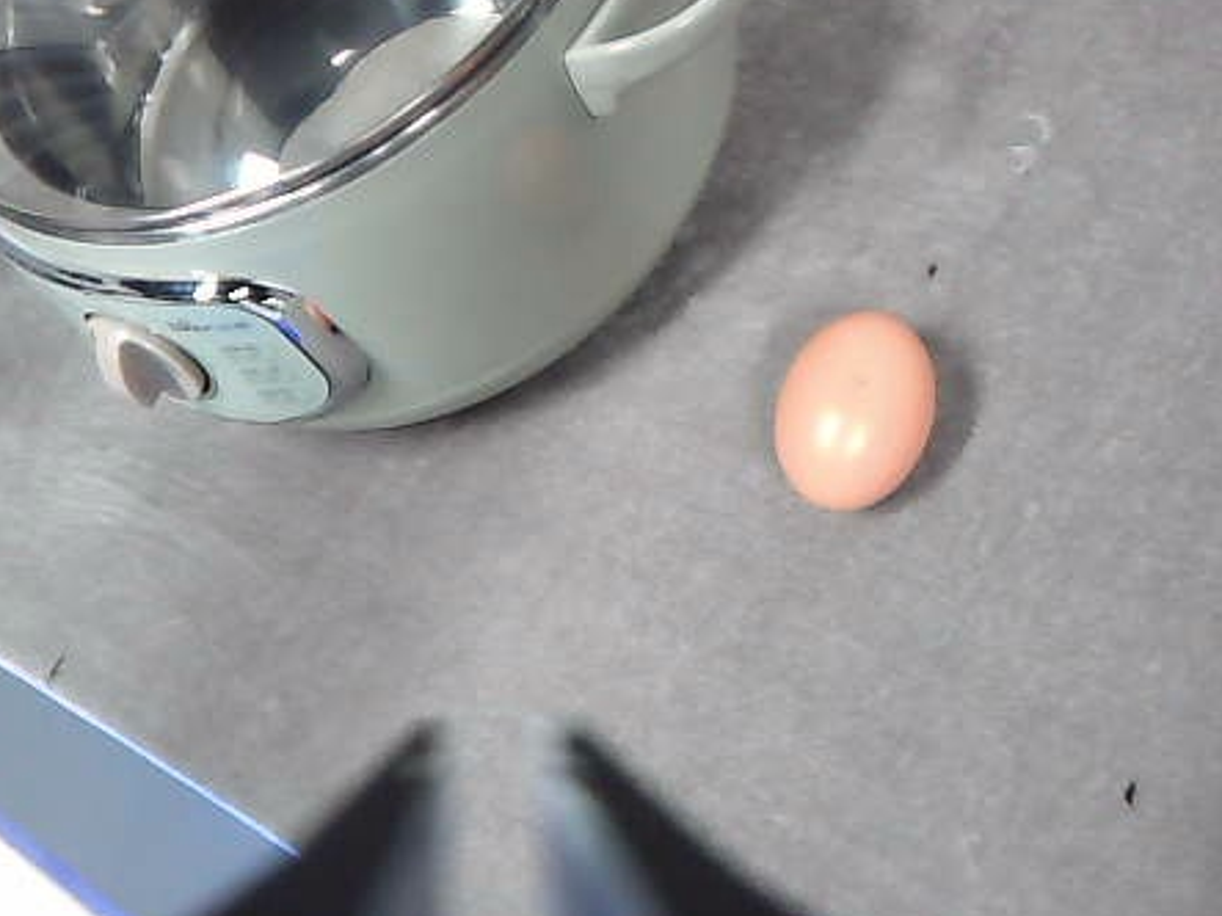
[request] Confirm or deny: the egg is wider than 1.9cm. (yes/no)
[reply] Yes.
